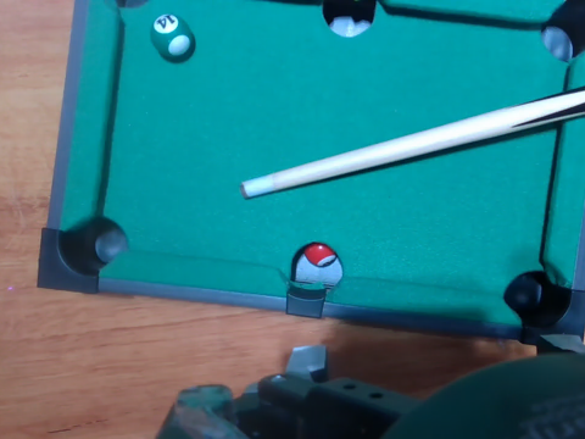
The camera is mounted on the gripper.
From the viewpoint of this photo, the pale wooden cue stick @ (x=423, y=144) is 0.346 metres away.
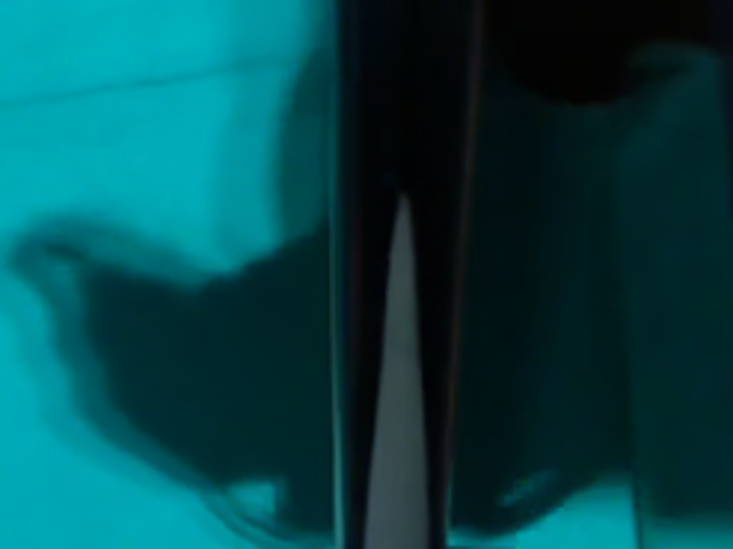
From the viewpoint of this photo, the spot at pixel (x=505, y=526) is 0.272 metres away.
